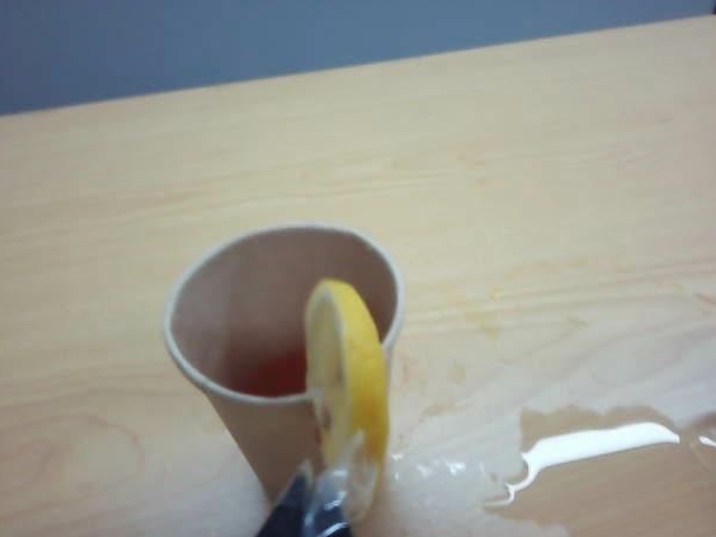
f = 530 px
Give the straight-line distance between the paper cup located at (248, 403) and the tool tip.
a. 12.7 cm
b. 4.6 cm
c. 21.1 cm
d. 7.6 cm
b
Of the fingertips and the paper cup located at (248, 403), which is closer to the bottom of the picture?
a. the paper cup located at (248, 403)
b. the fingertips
b
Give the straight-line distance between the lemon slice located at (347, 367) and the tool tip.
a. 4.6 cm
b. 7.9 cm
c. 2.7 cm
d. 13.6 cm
c
